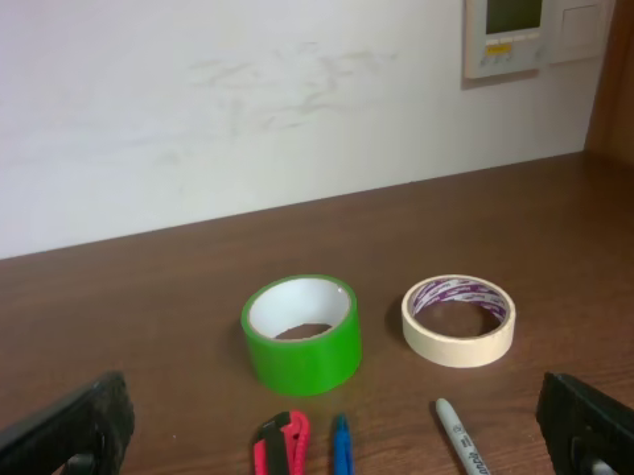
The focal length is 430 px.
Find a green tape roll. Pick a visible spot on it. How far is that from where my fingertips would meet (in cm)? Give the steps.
Where the fingertips would meet: at (337, 393), depth ≈ 9.5 cm
Green tape roll: at (303, 367), depth ≈ 30.6 cm
Ahead = object depth - fingertip depth = 30.6 - 9.5 = 21.1 cm
Right of the fingertips ≈ -2.5 cm
Down from the fingertips ≈ 5.9 cm
Distance = sqrt(ahead^2 + right^2 + down^2) = sqrt(21.1^2 + (-2.5)^2 + 5.9^2) = 22.1 cm
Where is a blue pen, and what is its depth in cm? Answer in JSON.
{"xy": [344, 455], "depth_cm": 26.3}
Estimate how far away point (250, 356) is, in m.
0.363
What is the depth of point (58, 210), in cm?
57.0
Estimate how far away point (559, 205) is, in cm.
54.4
